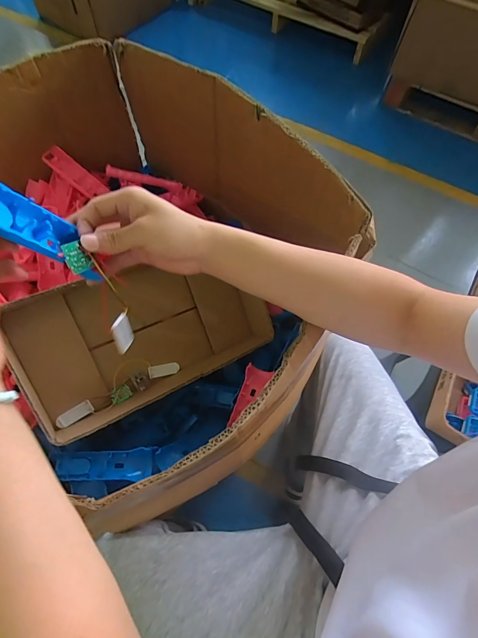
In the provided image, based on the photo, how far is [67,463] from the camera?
525 millimetres

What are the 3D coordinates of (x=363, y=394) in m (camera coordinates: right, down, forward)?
(0.205, 0.127, 0.569)

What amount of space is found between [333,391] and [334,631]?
358mm

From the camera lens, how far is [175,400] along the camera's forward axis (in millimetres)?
652

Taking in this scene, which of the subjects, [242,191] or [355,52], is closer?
[242,191]

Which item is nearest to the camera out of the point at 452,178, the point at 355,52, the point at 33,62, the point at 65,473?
the point at 65,473

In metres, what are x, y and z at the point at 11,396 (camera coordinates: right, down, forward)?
(-0.167, 0.058, 0.250)

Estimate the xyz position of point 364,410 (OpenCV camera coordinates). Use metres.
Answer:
(0.200, 0.148, 0.547)

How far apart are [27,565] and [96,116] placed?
758mm

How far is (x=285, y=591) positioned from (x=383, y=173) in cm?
177.0

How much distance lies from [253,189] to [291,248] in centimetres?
35.9

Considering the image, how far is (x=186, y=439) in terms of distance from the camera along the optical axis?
1.987ft

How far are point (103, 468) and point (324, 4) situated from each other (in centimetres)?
263.5

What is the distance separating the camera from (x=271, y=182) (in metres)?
0.615

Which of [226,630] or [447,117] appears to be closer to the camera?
[226,630]

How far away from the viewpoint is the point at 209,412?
65.0cm

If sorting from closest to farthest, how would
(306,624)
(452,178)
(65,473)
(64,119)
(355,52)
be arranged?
1. (306,624)
2. (65,473)
3. (64,119)
4. (452,178)
5. (355,52)

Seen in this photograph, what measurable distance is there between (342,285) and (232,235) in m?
0.120

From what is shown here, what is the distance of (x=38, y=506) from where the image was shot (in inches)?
8.98

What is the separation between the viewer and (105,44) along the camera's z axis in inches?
24.58

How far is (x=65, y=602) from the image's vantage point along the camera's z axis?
8.15 inches

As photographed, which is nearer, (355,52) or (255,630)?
(255,630)

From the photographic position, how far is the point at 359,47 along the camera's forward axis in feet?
6.382
